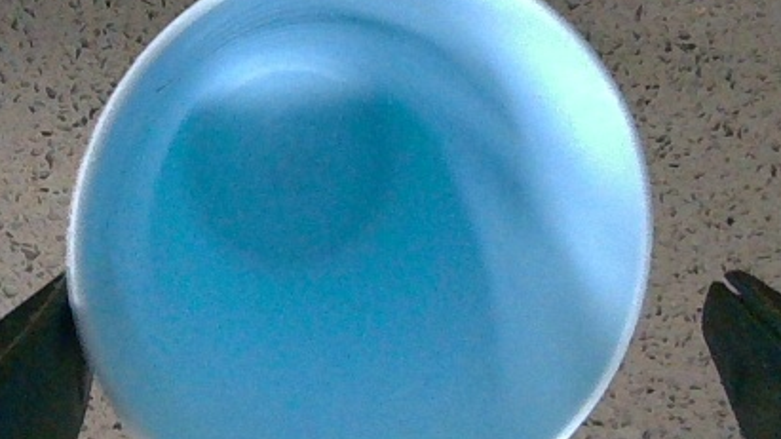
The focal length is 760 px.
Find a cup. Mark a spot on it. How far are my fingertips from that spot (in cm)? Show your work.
Where the fingertips would meet: at (396, 294), depth ≈ 10.2 cm
Cup: at (361, 217), depth ≈ 17.4 cm
Ahead = object depth - fingertip depth = 17.4 - 10.2 = 7.2 cm
Right of the fingertips ≈ -0.2 cm
Down from the fingertips ≈ -0.2 cm
Straight-line distance = √(ahead² + right² + down²) = √(7.2² + (-0.2)² + (-0.2)²) = 7.2 cm
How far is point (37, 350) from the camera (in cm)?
8.2
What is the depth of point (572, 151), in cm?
10.7
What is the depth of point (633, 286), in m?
0.096
